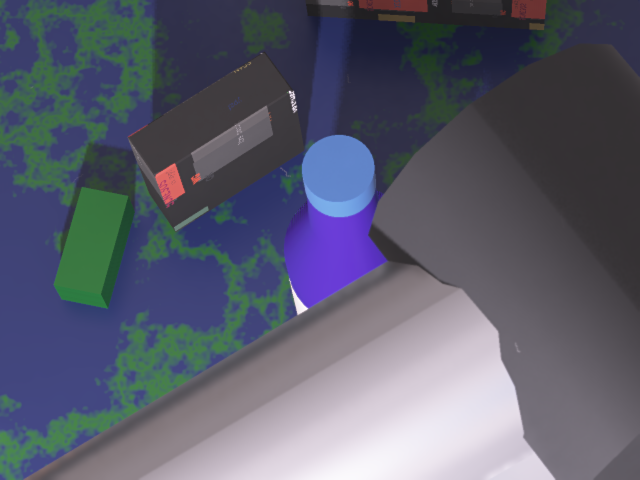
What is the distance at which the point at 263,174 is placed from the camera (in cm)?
108.6

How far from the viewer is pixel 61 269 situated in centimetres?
105.3

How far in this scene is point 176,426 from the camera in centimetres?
60.9

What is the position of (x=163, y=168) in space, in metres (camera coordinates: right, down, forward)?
(-0.078, -0.035, 1.009)

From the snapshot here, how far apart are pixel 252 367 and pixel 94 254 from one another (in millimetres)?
459

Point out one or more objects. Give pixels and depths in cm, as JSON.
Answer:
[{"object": "box", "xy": [219, 141], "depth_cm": 101.8}]

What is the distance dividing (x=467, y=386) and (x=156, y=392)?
0.49 metres

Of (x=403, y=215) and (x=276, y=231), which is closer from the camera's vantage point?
(x=403, y=215)

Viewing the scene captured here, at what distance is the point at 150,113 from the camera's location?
1.11m

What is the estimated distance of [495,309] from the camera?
0.58m

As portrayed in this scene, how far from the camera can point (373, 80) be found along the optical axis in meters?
1.10

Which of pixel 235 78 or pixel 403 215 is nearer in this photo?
pixel 403 215

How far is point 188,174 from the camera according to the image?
1028 mm

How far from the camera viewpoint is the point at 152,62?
111.7 cm

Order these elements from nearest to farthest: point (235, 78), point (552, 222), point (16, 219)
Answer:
point (552, 222) → point (235, 78) → point (16, 219)

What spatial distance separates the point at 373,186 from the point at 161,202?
9.30 inches

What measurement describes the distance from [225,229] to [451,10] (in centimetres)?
17.0

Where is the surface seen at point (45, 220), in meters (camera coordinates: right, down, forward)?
(-0.147, -0.010, 1.088)
